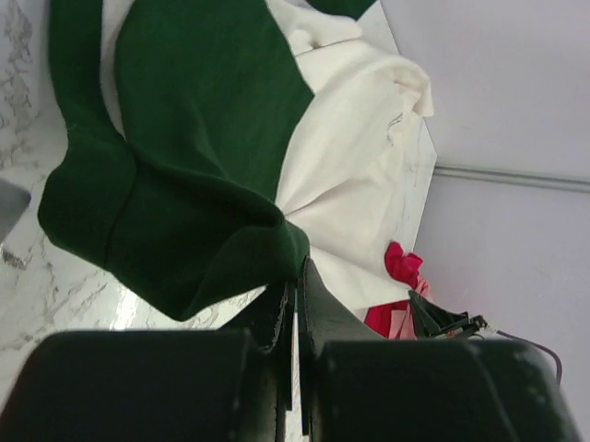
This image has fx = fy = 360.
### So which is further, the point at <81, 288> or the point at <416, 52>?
the point at <416, 52>

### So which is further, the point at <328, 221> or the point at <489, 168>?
the point at <489, 168>

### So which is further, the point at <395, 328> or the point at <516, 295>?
the point at <516, 295>

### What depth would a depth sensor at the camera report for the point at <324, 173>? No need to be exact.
roughly 432 millimetres

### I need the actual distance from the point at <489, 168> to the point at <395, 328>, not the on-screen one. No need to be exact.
roughly 502 millimetres

